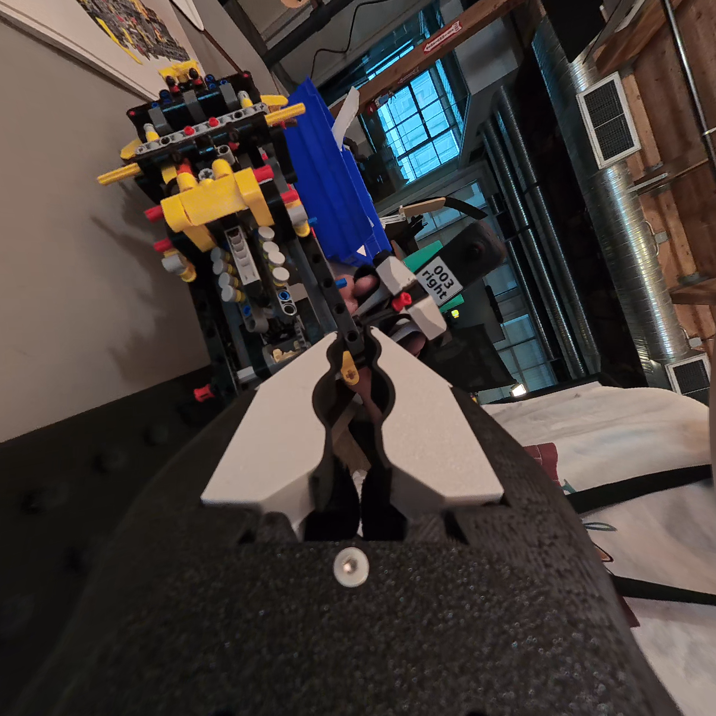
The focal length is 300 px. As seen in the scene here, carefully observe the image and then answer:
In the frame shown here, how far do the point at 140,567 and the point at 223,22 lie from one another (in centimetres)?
81.6

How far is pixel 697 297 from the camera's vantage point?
2905 millimetres

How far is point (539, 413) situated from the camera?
1.154 feet

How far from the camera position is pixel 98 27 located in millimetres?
232

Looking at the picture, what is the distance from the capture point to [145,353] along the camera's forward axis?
0.174 m

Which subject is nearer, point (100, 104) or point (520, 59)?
point (100, 104)

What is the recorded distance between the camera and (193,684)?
3.8 cm

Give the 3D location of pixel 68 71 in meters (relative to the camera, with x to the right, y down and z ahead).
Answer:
(-0.191, -0.188, 0.198)

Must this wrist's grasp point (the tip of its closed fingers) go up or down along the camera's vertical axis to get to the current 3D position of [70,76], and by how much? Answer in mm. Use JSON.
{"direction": "up", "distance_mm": 171}

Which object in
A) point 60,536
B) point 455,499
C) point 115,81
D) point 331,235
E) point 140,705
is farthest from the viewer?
point 331,235

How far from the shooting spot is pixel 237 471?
6.9cm

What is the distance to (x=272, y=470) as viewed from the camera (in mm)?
70

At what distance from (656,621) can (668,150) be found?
4.725 m

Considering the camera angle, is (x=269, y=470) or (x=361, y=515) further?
(x=361, y=515)

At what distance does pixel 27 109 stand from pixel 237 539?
257mm

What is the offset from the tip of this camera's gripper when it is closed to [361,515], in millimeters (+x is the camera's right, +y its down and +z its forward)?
(3, 138, 84)

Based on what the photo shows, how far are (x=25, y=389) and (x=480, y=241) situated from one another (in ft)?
1.001

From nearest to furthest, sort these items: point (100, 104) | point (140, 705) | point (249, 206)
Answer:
1. point (140, 705)
2. point (249, 206)
3. point (100, 104)

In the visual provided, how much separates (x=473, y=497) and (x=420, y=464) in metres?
0.013

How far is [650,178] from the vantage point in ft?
9.273

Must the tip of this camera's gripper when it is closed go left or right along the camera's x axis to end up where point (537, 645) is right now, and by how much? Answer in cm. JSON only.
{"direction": "right", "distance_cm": 2.5}

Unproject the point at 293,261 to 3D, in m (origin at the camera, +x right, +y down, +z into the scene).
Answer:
(-0.034, -0.051, 0.158)

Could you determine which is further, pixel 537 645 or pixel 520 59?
pixel 520 59

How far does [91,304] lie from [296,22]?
18.716 ft

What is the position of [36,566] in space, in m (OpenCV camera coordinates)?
(-0.098, 0.063, 0.091)

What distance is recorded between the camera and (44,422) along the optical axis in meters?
0.124

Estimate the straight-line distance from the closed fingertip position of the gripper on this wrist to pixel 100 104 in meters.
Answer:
0.252
